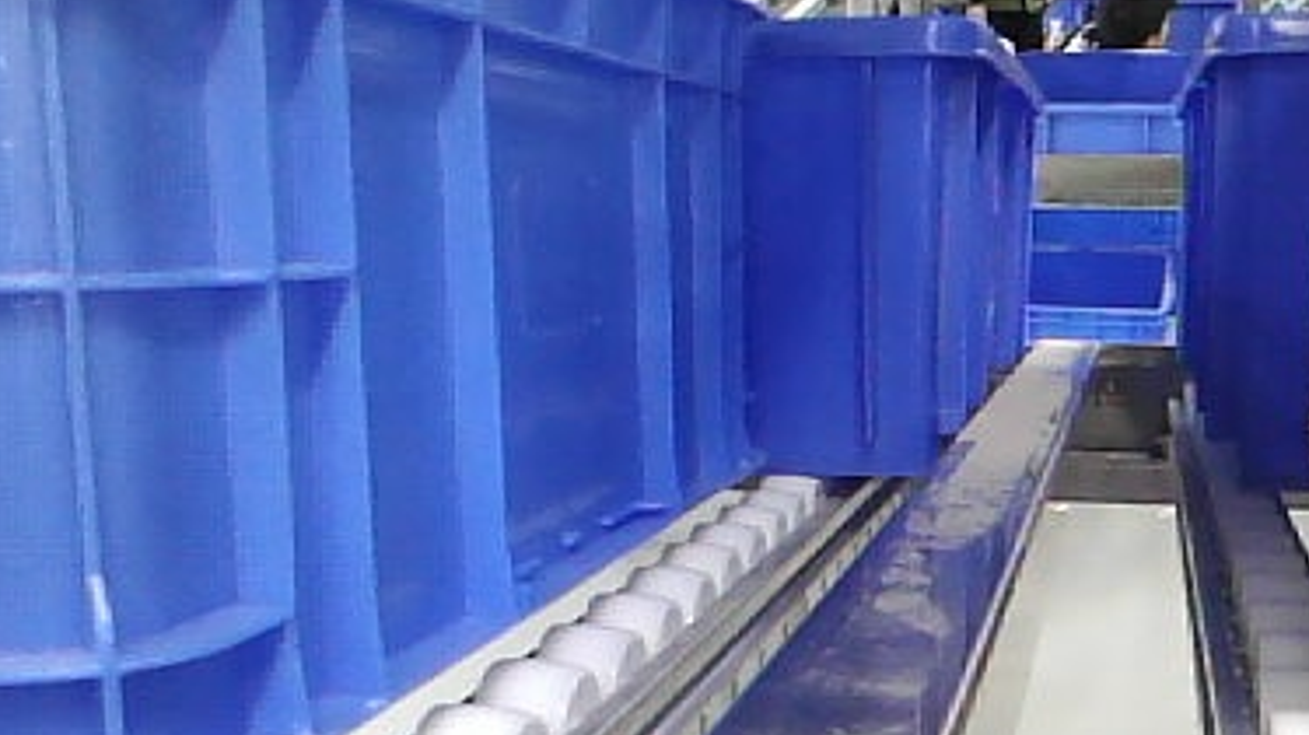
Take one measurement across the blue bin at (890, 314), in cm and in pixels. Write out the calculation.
Physical span ≈ 15.5 cm
Endpoints: (890, 19), (890, 474)
Apparent span = 474 − 19 = 455 px
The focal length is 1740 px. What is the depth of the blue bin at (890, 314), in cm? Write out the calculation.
Depth = focal length × physical span / apparent span = 1740 × 15.5 / 455 = 59.3 cm
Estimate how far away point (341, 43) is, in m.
0.29
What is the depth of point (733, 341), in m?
0.59
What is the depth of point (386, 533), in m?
0.33
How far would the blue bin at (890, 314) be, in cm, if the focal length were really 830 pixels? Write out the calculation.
Depth = focal length × physical span / apparent span = 830 × 15.5 / 455 = 28.3 cm
